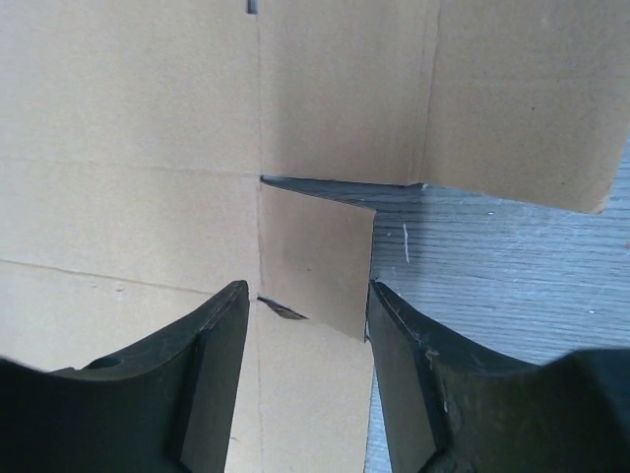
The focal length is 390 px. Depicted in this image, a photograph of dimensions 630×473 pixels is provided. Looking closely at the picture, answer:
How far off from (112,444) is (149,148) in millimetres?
145

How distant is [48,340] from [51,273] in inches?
2.02

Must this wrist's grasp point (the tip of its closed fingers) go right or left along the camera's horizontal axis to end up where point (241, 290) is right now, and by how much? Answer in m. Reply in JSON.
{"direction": "left", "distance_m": 0.022}

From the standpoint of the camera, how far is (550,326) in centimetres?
15.5

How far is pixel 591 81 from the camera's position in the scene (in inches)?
4.74

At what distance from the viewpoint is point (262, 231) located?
171 millimetres

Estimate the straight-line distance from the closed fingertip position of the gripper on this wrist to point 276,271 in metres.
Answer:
0.03

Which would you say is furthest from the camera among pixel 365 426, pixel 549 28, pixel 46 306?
pixel 46 306

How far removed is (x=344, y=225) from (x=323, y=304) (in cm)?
3.9

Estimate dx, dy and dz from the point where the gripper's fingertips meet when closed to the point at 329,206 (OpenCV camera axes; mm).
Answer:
(10, -32, 7)

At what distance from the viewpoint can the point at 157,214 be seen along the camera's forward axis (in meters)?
0.18

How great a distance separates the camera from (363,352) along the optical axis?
182mm

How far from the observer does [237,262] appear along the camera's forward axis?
183 millimetres

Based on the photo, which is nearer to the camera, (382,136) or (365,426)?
(382,136)

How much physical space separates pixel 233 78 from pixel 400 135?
0.07 m

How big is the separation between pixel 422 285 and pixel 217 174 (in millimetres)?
101

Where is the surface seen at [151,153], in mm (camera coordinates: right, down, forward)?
(-72, -40, 174)

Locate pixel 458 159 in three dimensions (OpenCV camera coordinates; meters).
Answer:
(0.054, -0.030, 0.140)

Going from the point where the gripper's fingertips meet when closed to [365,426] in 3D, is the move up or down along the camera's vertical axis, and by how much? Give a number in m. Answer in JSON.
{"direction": "down", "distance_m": 0.077}

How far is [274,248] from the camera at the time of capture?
0.562ft

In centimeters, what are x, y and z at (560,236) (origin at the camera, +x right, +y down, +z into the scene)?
(9.3, -0.2, 14.2)

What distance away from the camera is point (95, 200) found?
0.19 meters

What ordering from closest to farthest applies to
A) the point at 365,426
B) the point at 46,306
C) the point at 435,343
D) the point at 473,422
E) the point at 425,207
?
the point at 473,422
the point at 435,343
the point at 425,207
the point at 365,426
the point at 46,306

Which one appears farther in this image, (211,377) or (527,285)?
(527,285)

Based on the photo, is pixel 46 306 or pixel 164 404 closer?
pixel 164 404

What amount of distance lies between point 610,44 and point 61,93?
0.21 metres

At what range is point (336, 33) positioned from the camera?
0.14 meters
